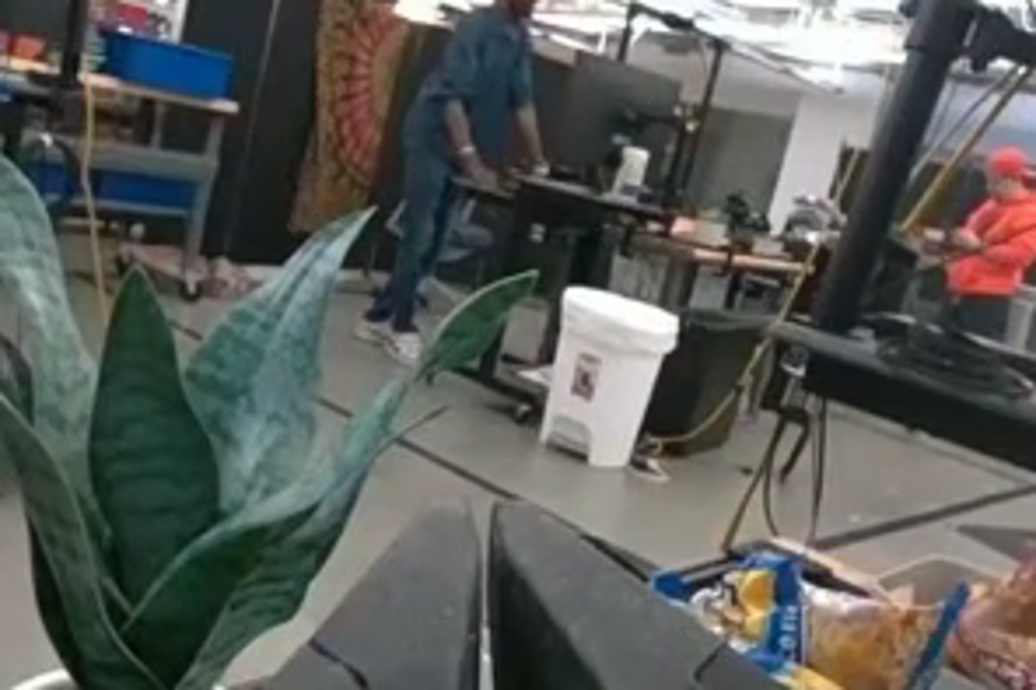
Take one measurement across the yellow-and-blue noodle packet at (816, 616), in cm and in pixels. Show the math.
Actual size ~ 9.8 cm
Edge pixels: (725, 575), (936, 671)
Size in the image = sqrt((936 - 725)**2 + (671 - 575)**2) = 232 px
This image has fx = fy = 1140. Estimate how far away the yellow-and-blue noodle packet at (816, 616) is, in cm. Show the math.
Distance = focal length * actual size / size in the image = 1140 * 9.8 / 232 = 48.2 cm
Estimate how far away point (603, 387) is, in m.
4.21
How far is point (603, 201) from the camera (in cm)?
456.7
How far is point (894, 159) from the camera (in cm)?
125.4
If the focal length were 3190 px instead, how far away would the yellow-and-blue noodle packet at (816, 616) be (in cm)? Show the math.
Distance = focal length * actual size / size in the image = 3190 * 9.8 / 232 = 134.8 cm
